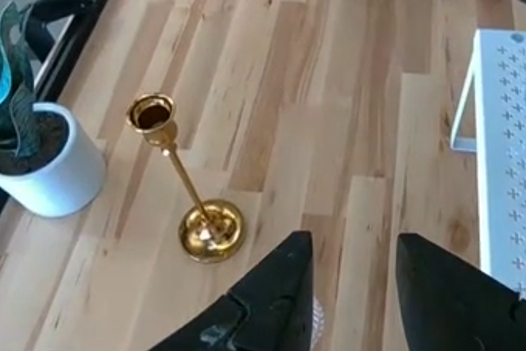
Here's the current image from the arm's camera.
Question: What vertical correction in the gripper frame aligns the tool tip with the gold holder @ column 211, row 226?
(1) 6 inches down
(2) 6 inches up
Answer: 1

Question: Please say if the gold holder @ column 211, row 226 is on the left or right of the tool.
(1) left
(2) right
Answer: 1

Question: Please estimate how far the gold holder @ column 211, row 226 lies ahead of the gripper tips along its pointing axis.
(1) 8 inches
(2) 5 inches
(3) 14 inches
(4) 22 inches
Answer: 3

